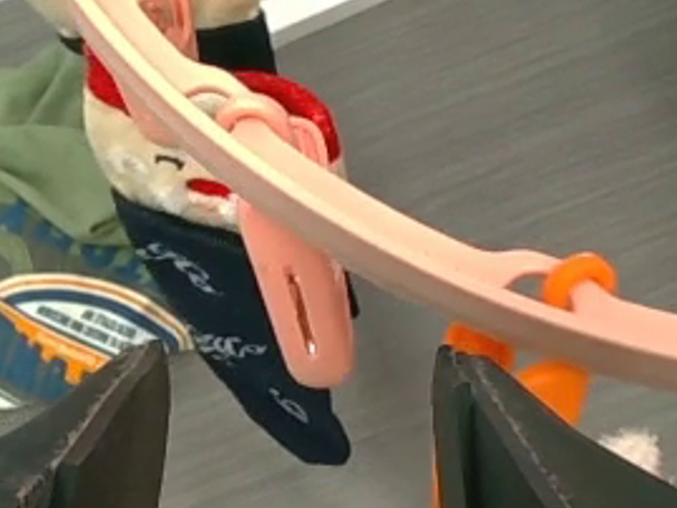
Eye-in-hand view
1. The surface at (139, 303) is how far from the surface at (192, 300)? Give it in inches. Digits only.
8.9
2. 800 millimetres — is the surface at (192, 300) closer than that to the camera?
yep
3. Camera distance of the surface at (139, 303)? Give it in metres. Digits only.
0.552
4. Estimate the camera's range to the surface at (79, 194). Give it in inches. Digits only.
21.6
